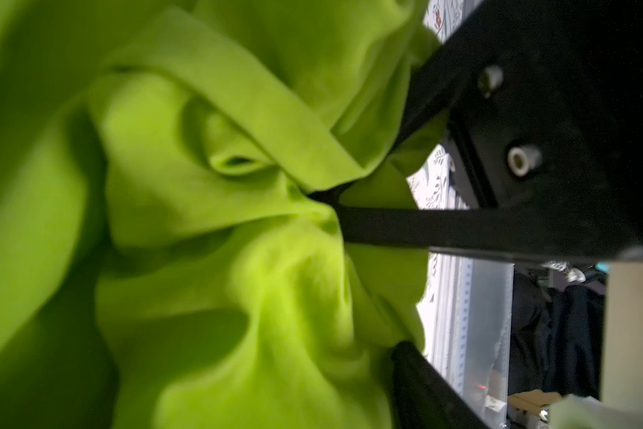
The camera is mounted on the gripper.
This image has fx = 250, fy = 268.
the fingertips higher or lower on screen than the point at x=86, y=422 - higher
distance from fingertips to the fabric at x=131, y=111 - 3.6 in
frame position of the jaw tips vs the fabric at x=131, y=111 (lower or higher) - lower
